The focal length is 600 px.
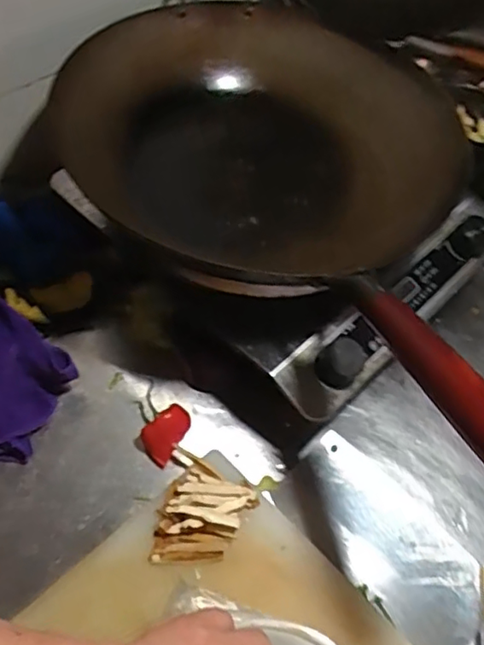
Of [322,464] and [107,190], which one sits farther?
[107,190]

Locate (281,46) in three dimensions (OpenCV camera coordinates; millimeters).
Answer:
(48, -344, 746)

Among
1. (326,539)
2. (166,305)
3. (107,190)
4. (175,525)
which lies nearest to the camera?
(175,525)

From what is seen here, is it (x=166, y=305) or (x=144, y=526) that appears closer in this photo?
(x=144, y=526)

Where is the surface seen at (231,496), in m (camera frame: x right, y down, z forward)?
(-0.009, 0.148, 0.508)

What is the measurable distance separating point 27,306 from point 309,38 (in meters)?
0.484

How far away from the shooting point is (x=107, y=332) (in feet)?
2.054

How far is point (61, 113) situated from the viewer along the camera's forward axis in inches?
23.97

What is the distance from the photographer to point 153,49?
676mm

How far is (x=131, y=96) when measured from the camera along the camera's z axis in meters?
0.662

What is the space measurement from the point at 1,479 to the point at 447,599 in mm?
397

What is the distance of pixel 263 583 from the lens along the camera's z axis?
0.489 meters

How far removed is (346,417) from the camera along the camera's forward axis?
0.591 m

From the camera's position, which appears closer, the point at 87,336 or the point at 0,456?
the point at 0,456

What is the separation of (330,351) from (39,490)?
0.948ft

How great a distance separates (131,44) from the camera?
659 millimetres

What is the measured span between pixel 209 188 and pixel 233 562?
0.388 m

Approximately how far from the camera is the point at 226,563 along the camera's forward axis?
1.621 ft

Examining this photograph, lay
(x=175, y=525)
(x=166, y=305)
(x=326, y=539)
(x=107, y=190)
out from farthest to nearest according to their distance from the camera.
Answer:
(x=107, y=190), (x=166, y=305), (x=326, y=539), (x=175, y=525)

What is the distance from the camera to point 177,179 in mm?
671

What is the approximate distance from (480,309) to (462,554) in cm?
28.8

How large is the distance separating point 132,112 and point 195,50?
114 mm

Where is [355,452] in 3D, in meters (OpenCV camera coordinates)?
(0.107, 0.123, 0.572)
